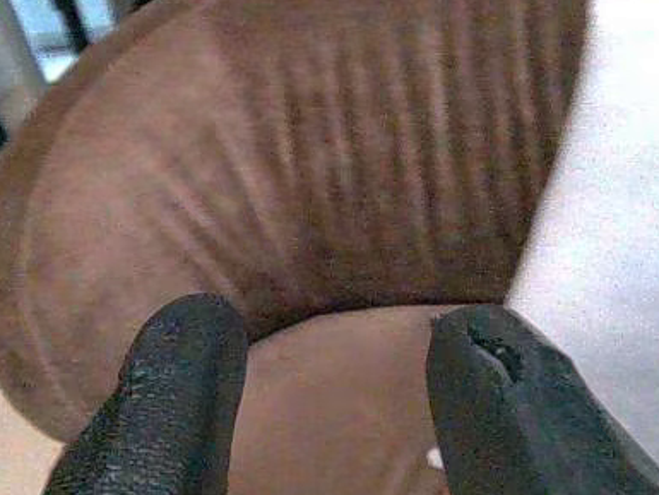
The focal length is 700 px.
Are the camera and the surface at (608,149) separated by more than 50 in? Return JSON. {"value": false}
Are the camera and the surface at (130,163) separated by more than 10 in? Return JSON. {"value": true}
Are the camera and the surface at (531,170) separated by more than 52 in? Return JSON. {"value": false}
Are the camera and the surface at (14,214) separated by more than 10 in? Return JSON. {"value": true}
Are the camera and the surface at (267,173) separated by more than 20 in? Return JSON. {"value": true}
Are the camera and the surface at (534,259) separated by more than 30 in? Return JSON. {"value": false}
